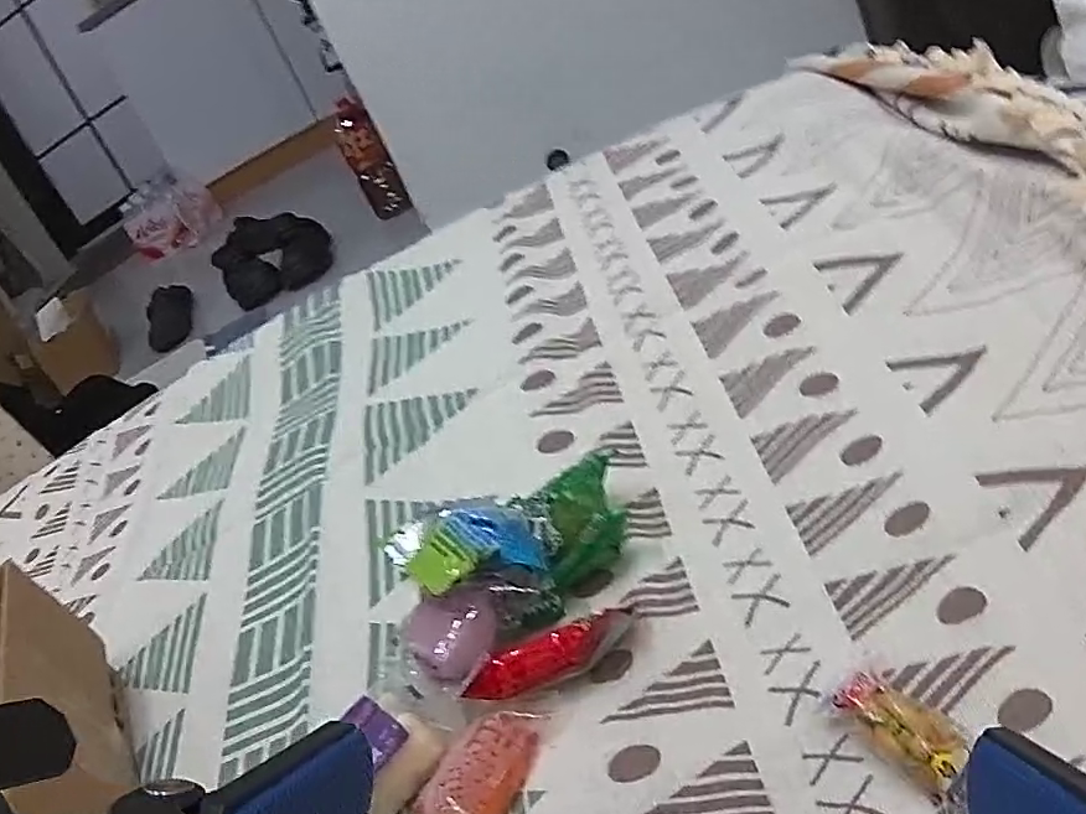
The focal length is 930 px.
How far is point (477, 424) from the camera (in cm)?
47.6
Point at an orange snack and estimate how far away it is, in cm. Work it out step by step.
Position in the image: (482, 778)
Edge pixels: (443, 759), (514, 804)
Apparent size = sqrt((514 - 443)^2 + (804 - 759)^2) = 84 px
Real size ≈ 2.9 cm
Depth = focal length * real size / apparent size = 930 * 2.9 / 84 = 32.1 cm
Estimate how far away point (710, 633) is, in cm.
33.9
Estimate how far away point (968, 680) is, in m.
0.283
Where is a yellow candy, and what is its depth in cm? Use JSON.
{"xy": [898, 729], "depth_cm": 26.7}
